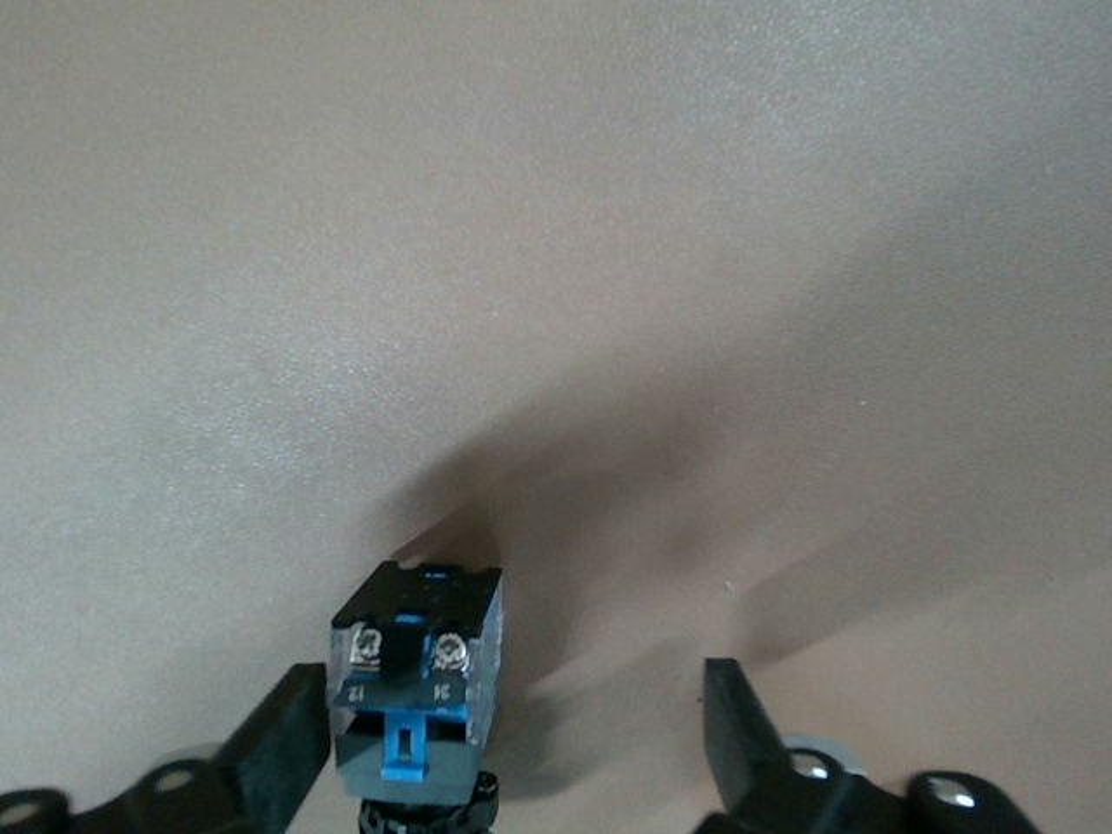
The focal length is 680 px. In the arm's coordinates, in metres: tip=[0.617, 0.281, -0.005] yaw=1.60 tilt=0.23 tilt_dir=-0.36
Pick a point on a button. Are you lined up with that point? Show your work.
Button: pixel (403, 744)
Going straight down, the gripper lands at: (520, 673)
Gap right in the picture ≈ -0.018 m
Gap up in the picture ≈ 0.011 m (as if seen from straight overhead; perspective puts the point's pixel below the landing spot)
Picture right, in the arm's axes = (cos(yaw), sin(yaw)) = (cos(1.60), sin(1.60)) = (-0.029, 1.000)
Picture up, in the arm's axes = (-sin(yaw), cos(yaw)) = (-1.000, -0.029)
Move = gap right × picture right + gap up × picture up = -0.018 × (-0.029, 1.000) + 0.011 × (-1.000, -0.029) = (-0.010, -0.018) m
Goal = tip + move = (0.617, 0.281) + (-0.010, -0.018) = (0.607, 0.263) m
Distance to move = √((-0.010)² + (-0.018)²) = 0.021 m
Lined up (within 0.02 m)? 0.021 ≥ 0.02, so no
